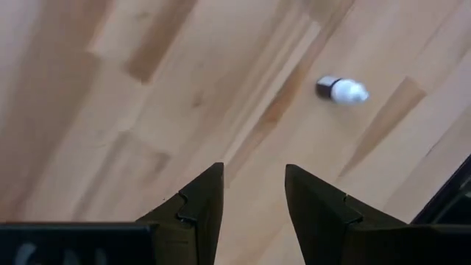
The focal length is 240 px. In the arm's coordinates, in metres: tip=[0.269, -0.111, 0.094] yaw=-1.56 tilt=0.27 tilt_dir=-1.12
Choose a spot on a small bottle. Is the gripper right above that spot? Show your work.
Small bottle: pixel (342, 90)
Spot straight below the gripper: (222, 132)
Offset right in the picture ≈ 0.078 m
Offset up in the picture ≈ 0.035 m
Picture right, in the arm's axes = (cos(yaw), sin(yaw)) = (cos(-1.56), sin(-1.56)) = (0.011, -1.000)
Picture up, in the arm's axes = (-sin(yaw), cos(yaw)) = (1.000, 0.011)
Move = offset right * picture right + offset up * picture up = 0.078 * (0.011, -1.000) + 0.035 * (1.000, 0.011) = (0.036, -0.078) m
New position = tip + move = (0.269, -0.111) + (0.036, -0.078) = (0.305, -0.189) m
Length of the move = sqrt(0.036^2 + (-0.078)^2) = 0.086 m
Lined up (within 0.02 m)? 0.086 >= 0.02, so no
